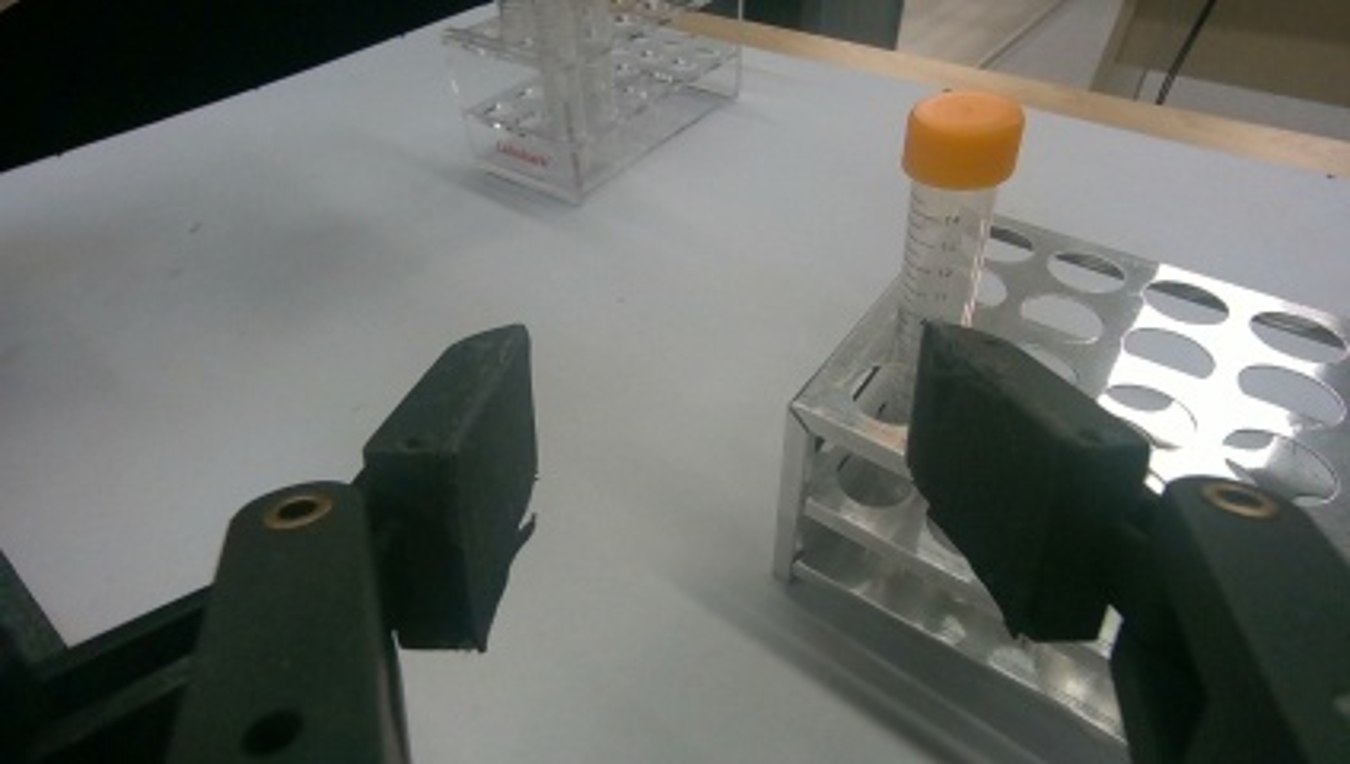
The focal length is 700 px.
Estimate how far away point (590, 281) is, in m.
0.31
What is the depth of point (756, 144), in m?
0.40
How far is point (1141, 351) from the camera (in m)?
0.16
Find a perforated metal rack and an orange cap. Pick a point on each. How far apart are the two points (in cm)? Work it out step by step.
Perforated metal rack: at (1211, 361), depth: about 15.8 cm
Orange cap: at (963, 135), depth: about 12.5 cm
Offset across the image: about 8.2 cm
Depth offset = 15.8 - 12.5 = 3.3 cm
Straight-line distance = sqrt(offset across the image^2 + depth offset^2) = sqrt(8.2^2 + 3.3^2) = 8.8 cm
